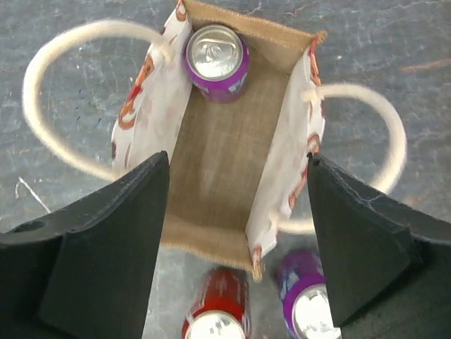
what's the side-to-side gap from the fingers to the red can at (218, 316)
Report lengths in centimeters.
1.8cm left
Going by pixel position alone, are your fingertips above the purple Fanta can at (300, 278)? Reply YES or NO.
YES
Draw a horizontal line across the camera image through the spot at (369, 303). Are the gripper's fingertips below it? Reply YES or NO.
NO
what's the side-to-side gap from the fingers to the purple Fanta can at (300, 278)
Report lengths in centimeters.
5.7cm right
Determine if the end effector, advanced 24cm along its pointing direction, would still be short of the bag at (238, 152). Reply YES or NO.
NO
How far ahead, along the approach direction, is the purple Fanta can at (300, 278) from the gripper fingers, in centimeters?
roughly 1.3cm
